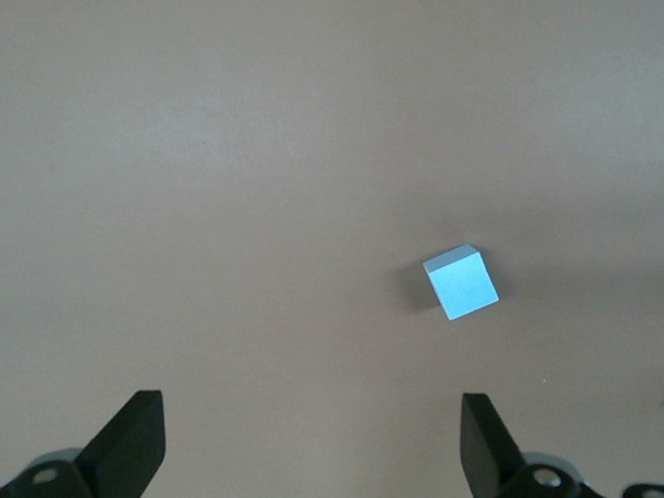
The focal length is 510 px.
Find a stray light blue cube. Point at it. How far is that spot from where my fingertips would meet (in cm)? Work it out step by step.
Where the fingertips would meet: at (312, 422), depth ≈ 16.4 cm
Stray light blue cube: at (462, 281), depth ≈ 55.7 cm
Ahead = object depth - fingertip depth = 55.7 - 16.4 = 39.3 cm
Right of the fingertips ≈ 14.1 cm
Down from the fingertips ≈ -0.7 cm
Straight-line distance = √(ahead² + right² + down²) = √(39.3² + 14.1² + (-0.7)²) = 41.8 cm
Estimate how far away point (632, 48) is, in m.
0.574
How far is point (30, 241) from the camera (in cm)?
63.8
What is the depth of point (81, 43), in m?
0.602
